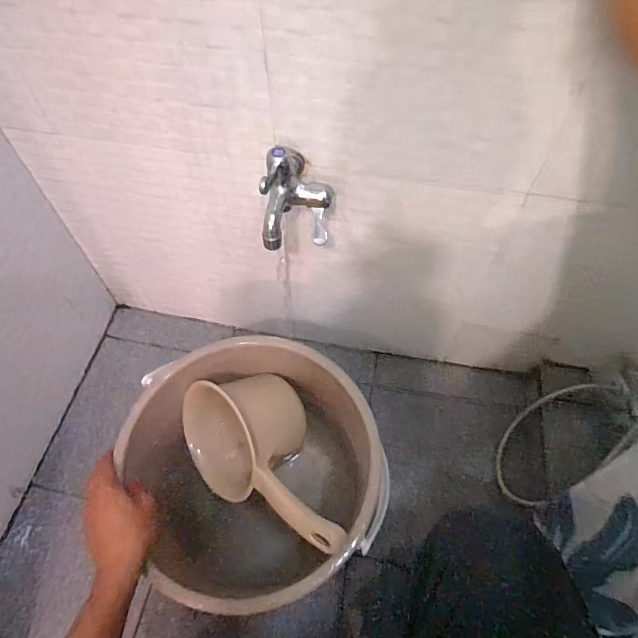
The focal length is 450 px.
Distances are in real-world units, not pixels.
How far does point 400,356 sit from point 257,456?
1.385 feet

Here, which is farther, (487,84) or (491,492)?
(491,492)

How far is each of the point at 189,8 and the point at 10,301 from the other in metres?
0.468

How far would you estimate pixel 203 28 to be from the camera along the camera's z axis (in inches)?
16.90

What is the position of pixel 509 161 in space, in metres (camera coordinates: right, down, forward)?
(0.205, -0.170, 0.484)

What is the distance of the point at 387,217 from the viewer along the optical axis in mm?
588

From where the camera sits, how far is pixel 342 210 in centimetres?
58.9

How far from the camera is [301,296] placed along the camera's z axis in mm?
757

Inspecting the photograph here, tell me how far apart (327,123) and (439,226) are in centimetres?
19.6

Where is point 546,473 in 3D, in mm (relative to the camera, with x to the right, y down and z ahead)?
(360, 244, 708)

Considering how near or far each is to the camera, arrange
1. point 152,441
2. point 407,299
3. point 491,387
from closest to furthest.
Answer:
1. point 152,441
2. point 407,299
3. point 491,387

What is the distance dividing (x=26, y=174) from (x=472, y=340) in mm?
736

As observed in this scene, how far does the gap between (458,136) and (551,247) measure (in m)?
0.206

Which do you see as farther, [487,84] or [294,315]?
[294,315]

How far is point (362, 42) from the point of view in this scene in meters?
0.411

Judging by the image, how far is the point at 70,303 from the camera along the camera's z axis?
0.758 m

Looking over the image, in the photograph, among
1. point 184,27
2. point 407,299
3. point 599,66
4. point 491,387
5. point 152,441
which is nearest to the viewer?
point 599,66

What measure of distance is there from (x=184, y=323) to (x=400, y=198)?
1.699 feet

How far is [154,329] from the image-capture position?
87.6 cm

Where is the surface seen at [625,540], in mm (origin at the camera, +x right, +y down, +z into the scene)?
(317, 230, 463)

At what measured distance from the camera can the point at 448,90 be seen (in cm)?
43.3

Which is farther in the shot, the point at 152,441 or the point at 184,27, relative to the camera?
the point at 152,441

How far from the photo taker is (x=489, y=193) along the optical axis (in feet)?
1.716
